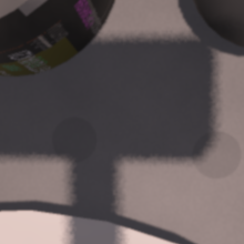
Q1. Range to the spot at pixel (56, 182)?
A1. 6.5 inches

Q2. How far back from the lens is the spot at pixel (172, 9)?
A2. 6.5 inches

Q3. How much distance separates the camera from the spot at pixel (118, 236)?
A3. 5.7 inches

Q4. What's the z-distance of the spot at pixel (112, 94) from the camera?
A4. 6.5 inches

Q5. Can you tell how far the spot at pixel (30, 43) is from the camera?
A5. 4.9 inches

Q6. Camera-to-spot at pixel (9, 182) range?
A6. 6.5 inches

